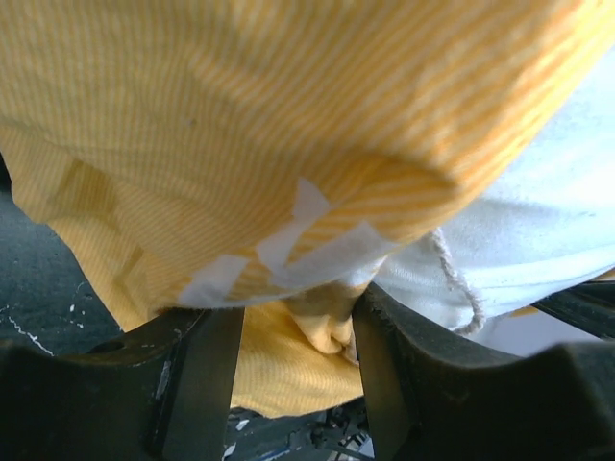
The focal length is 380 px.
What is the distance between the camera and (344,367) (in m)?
0.17

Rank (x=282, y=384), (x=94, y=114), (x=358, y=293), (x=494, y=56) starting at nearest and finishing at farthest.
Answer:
(x=494, y=56)
(x=94, y=114)
(x=358, y=293)
(x=282, y=384)

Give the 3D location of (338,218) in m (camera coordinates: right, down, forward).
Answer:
(0.008, -0.003, 0.082)

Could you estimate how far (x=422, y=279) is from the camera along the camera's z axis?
121 mm

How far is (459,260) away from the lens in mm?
113

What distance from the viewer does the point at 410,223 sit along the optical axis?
7.7 cm

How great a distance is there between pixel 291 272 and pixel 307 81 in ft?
0.14

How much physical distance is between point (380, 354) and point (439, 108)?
5.8 centimetres

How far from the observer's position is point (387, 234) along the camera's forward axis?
7.9 cm

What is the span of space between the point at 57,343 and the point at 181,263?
15.1 cm

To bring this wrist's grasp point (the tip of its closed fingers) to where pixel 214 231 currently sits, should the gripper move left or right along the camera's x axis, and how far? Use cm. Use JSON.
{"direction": "left", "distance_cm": 2.0}

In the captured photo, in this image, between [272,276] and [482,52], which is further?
[272,276]

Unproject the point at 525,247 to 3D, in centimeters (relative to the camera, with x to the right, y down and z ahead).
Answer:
(6.6, 0.4, 11.0)

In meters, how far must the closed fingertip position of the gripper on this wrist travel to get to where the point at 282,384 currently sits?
0.04

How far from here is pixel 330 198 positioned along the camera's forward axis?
0.08 m

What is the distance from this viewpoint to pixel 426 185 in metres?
0.07

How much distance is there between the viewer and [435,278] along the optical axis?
119 millimetres

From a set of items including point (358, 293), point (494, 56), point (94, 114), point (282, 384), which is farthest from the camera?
point (282, 384)

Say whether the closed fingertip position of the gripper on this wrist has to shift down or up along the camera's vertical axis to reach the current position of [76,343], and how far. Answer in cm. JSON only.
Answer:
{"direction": "down", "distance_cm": 4.4}

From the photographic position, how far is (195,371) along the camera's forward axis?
8.5cm

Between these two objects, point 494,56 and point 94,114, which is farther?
point 94,114

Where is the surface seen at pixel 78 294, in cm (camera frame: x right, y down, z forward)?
(-11.9, 3.3, 20.0)

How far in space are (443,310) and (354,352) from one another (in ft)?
0.16

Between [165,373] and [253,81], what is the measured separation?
57mm

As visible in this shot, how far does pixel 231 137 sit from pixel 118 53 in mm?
28

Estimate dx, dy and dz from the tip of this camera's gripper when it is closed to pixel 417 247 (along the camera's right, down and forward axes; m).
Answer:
(0.036, -0.015, -0.038)

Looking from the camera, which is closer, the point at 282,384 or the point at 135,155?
the point at 135,155
